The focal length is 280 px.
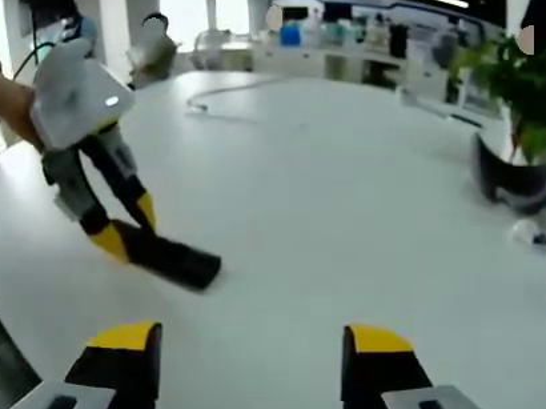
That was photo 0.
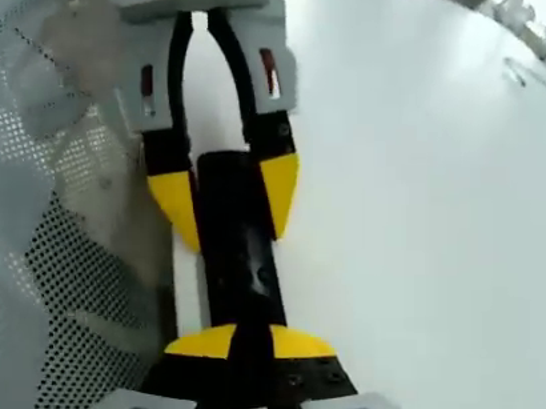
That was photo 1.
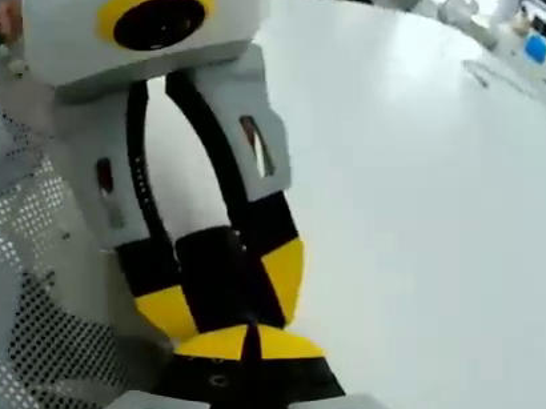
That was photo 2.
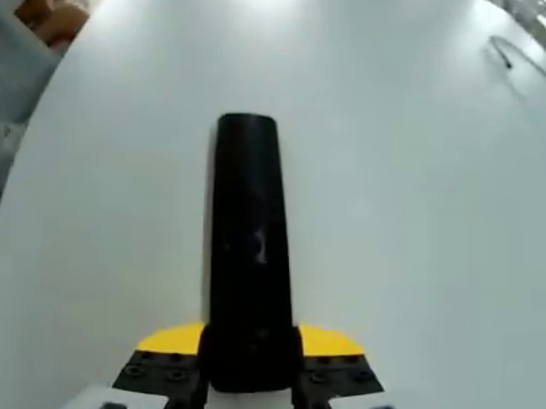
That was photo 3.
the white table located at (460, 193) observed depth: 172 mm
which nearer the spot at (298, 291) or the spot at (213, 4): the spot at (298, 291)
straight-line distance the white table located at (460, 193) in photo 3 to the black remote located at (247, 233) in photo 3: 156 mm
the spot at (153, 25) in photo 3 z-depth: 233 mm
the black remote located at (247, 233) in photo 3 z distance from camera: 125 mm
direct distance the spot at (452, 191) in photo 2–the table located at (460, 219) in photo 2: 30 mm
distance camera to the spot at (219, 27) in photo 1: 121 mm
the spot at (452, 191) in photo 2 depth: 221 mm
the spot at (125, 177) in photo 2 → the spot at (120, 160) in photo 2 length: 7 mm
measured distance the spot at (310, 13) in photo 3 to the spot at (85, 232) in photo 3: 305 mm
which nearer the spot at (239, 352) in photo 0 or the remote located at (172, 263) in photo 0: the spot at (239, 352) in photo 0
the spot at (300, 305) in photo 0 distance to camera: 226 mm
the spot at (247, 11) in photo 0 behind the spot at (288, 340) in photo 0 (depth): 4522 mm
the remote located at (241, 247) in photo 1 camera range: 147 mm
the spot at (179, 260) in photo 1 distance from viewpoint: 157 mm
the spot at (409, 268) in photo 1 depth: 171 mm
